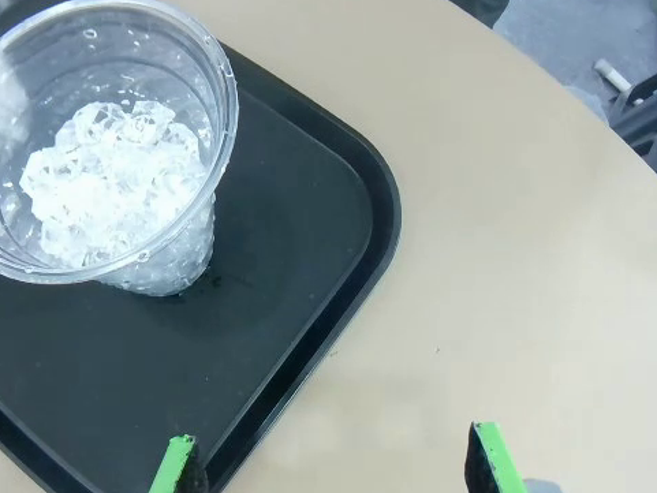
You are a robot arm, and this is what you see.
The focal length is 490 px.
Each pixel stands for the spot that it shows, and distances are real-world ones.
**I'd like to know the distance between the spot at pixel column 275, row 191 and the spot at pixel column 163, row 11. Round it. Say it as you would aloud.**
sixteen centimetres

**What's nearer the camera in this picture, the spot at pixel column 350, row 462 or the spot at pixel column 163, row 11?**
the spot at pixel column 163, row 11

**From the camera, how far is the spot at pixel column 567, row 445? Round it. Say it as you would aloud.**
twenty-six centimetres

**How far off is the spot at pixel column 402, row 322 from whoever took this picture? Round it. Say it as you would aloud.**
twenty-seven centimetres

**How far is it from the spot at pixel column 254, row 104 over to the spot at pixel column 567, row 445? Round it. Say it as you would aloud.**
twenty-nine centimetres

